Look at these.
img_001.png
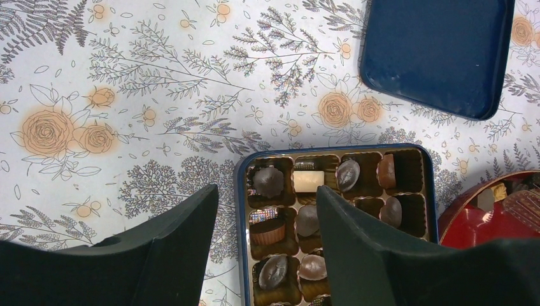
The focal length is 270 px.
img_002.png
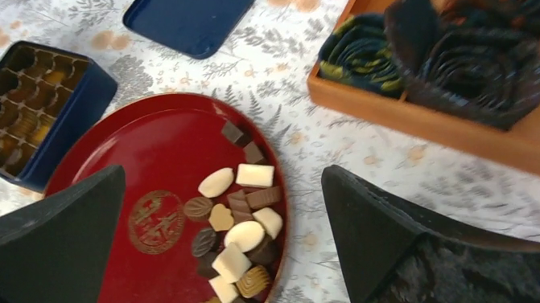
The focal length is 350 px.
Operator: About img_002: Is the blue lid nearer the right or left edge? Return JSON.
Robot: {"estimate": "left"}
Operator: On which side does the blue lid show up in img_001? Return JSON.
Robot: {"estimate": "right"}
